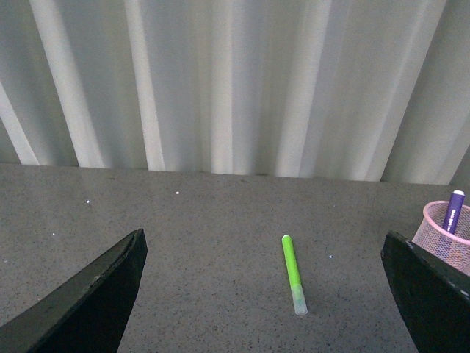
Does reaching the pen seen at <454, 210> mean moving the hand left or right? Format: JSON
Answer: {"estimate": "right"}
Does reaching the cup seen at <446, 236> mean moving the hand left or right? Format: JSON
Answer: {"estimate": "right"}
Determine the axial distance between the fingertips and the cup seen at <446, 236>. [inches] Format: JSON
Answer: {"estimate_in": 7.8}
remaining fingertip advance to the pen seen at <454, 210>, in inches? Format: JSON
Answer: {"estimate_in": 9.9}
